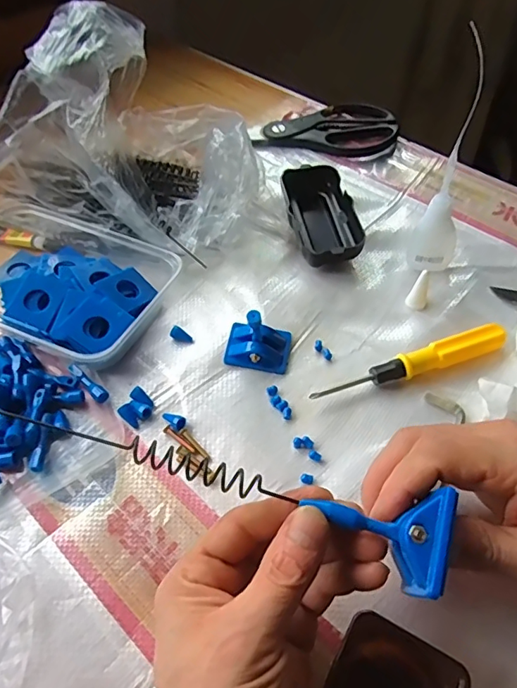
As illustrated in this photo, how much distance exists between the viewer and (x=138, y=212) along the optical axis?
16.14 inches

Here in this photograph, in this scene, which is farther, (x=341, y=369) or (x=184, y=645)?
(x=341, y=369)

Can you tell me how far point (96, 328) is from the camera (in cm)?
35.0

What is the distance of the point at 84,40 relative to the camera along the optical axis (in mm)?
366

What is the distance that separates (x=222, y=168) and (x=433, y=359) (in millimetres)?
220

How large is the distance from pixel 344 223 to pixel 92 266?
0.210m

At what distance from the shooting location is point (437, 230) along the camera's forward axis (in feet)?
1.255

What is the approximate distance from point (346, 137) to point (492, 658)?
0.457 m

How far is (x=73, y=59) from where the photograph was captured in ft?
1.199

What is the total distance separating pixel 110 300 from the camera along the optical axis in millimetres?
363

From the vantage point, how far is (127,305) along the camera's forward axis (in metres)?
0.366

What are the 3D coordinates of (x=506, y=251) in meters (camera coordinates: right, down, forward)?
(0.206, -0.077, 0.422)

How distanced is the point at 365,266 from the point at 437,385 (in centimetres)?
12.2

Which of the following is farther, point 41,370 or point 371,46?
point 371,46

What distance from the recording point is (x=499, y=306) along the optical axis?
0.384 metres

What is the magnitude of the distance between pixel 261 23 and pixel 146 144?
123.5 centimetres

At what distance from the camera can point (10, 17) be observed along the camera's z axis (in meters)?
0.610

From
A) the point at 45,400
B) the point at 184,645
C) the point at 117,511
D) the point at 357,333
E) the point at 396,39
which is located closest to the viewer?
the point at 184,645

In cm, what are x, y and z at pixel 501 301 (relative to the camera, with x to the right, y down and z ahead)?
(18.5, -3.3, 38.7)

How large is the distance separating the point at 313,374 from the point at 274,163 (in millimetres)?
253

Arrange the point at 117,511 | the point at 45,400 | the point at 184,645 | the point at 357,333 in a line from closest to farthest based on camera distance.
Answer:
the point at 184,645, the point at 117,511, the point at 45,400, the point at 357,333

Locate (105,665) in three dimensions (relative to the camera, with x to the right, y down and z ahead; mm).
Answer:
(-76, 161, 253)
